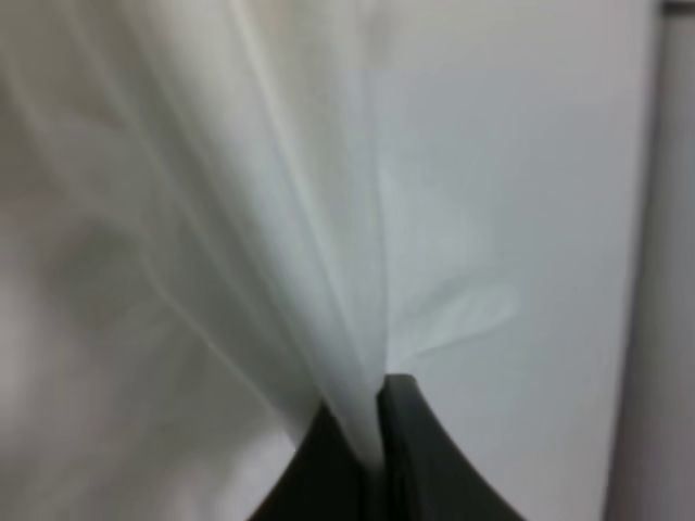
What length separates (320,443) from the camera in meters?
0.093

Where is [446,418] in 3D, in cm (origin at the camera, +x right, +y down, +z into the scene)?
(4.6, 7.0, 30.0)

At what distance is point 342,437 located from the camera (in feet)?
0.310

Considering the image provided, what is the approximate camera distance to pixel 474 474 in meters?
0.086

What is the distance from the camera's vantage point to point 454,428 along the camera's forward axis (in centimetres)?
30.5

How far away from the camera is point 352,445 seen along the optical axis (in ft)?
0.306

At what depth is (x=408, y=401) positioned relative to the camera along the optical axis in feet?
0.348

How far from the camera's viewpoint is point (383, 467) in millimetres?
94

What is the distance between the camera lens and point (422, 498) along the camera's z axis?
0.265ft

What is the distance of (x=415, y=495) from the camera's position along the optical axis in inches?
3.21

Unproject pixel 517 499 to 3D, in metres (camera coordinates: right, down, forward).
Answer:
(0.091, 0.125, 0.351)
